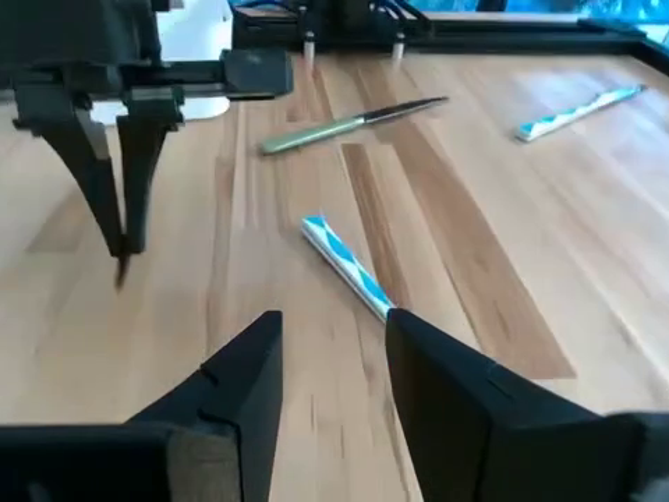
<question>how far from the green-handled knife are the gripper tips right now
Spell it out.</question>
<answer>twenty-nine centimetres</answer>
